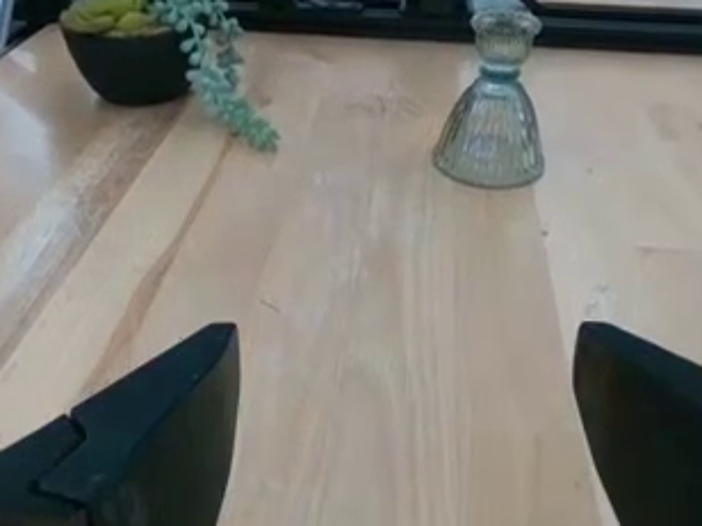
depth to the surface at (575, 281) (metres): 0.37
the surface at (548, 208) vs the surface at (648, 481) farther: surface at (548, 208)
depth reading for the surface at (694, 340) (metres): 0.33
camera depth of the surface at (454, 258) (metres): 0.38
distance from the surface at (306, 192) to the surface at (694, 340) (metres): 0.22
